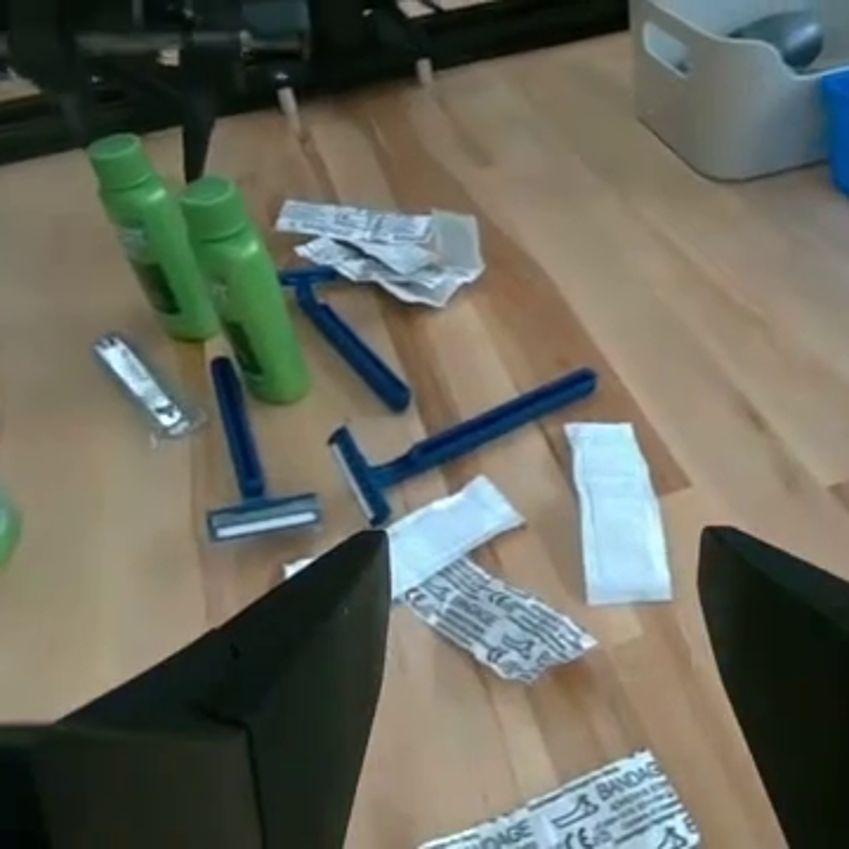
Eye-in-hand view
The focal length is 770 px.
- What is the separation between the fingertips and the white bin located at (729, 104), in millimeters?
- I'd put it at 382 millimeters.
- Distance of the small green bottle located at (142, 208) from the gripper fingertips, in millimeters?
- Approximately 294 millimeters.
